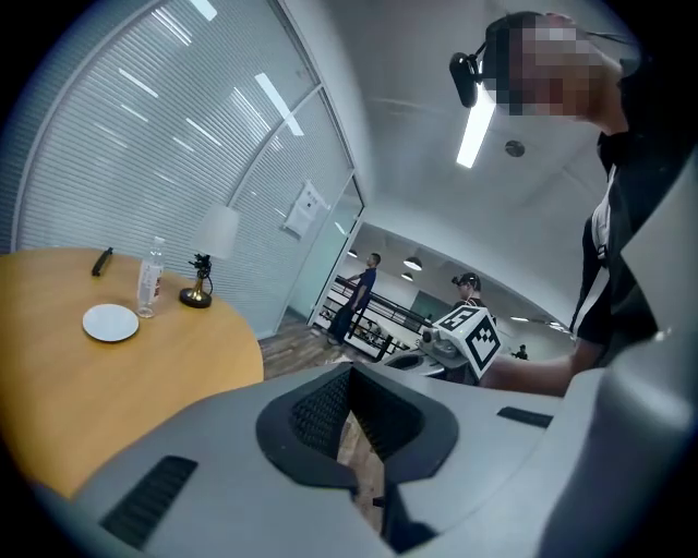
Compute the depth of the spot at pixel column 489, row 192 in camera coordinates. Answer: 175.8 centimetres.
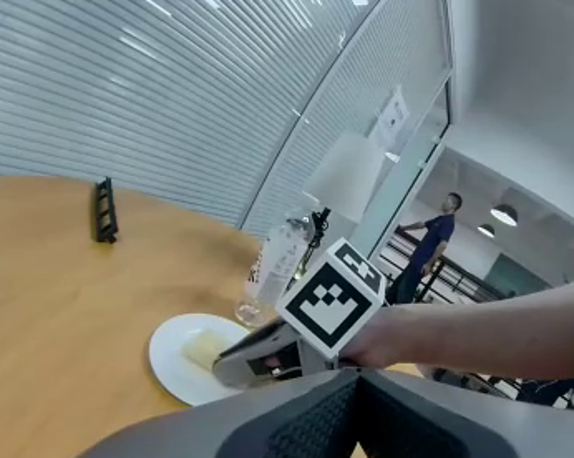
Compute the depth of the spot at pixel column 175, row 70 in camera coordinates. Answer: 61.3 centimetres.
